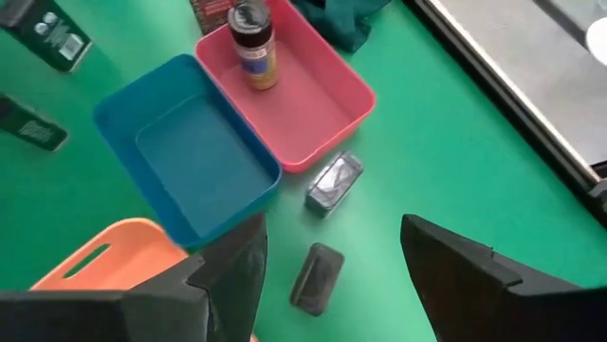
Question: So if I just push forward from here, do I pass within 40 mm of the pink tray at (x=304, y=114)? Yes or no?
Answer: yes

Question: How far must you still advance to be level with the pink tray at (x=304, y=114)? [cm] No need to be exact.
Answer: 30 cm

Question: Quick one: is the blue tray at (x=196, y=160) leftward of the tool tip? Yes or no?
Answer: yes

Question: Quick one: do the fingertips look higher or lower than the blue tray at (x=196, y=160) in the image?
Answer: lower

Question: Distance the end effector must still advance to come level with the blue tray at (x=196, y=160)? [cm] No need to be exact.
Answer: 26 cm

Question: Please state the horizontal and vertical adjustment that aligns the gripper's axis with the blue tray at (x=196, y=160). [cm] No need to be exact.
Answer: 14 cm left, then 6 cm down

